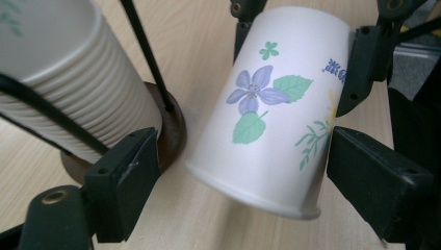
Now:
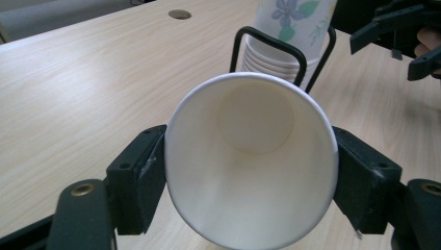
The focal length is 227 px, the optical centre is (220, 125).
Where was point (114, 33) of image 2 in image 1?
out of view
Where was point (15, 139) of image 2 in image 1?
out of view
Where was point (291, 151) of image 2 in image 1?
out of view
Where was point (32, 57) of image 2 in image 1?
out of view
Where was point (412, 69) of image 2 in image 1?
moved
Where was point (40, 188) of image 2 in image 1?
out of view
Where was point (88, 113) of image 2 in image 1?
out of view
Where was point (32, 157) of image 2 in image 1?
out of view
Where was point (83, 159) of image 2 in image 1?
out of view
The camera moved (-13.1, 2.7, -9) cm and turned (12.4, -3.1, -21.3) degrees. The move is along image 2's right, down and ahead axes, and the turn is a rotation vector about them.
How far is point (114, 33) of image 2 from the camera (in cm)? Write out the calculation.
Same point in image 1: out of view, so can't triangulate
Depth by eye: about 39.7 cm
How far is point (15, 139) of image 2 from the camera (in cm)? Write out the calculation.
Same point in image 1: out of view, so can't triangulate
Depth by eye: about 23.4 cm
